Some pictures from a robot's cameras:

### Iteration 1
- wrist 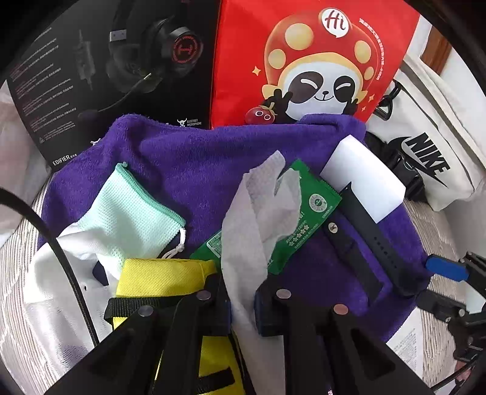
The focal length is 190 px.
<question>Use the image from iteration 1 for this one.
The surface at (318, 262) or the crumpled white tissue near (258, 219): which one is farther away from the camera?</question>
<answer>surface at (318, 262)</answer>
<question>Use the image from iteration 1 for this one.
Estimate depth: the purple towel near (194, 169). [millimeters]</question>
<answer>155</answer>

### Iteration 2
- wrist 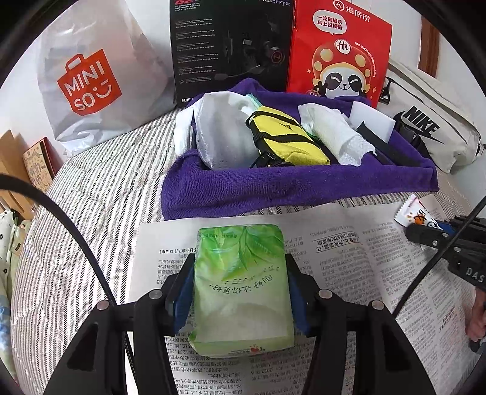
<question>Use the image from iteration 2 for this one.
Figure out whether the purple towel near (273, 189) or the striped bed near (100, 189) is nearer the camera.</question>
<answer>purple towel</answer>
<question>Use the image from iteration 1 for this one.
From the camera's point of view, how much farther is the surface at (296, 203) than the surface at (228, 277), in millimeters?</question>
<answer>36</answer>
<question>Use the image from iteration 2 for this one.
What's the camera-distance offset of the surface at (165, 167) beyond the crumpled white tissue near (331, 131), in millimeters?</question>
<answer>38</answer>
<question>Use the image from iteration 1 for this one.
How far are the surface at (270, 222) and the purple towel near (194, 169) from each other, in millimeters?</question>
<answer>89</answer>
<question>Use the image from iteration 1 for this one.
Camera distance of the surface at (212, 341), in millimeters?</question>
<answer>77</answer>
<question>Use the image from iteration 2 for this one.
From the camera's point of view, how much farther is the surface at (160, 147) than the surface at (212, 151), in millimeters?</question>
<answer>83</answer>
